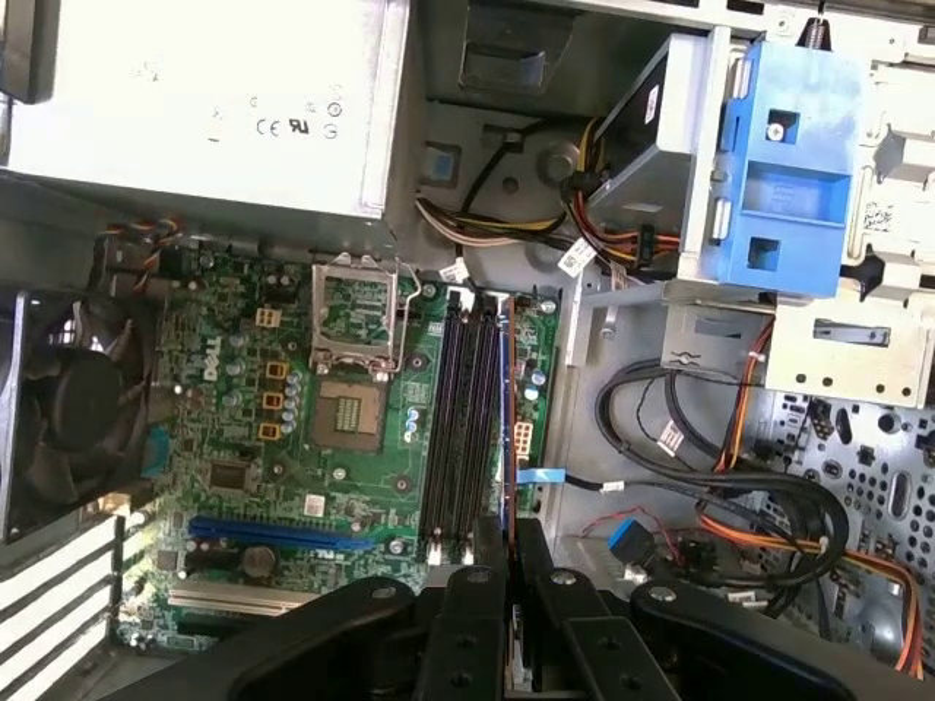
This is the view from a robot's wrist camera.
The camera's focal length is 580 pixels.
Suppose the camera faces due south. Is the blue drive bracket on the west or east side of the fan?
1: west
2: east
1
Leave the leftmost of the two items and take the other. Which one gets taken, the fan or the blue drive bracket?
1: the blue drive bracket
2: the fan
1
